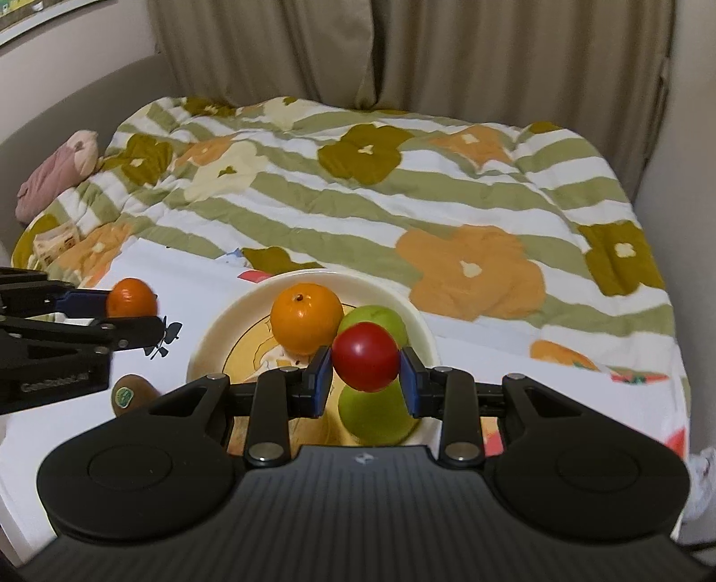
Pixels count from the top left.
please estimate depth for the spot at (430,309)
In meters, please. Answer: Approx. 0.537 m
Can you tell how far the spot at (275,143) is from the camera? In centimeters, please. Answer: Approx. 95.1 cm
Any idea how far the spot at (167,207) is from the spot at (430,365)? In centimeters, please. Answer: Approx. 89.0 cm
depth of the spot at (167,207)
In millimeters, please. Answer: Approx. 829 mm
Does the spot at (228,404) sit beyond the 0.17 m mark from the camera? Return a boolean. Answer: False
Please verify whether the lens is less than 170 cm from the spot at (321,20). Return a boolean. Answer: True
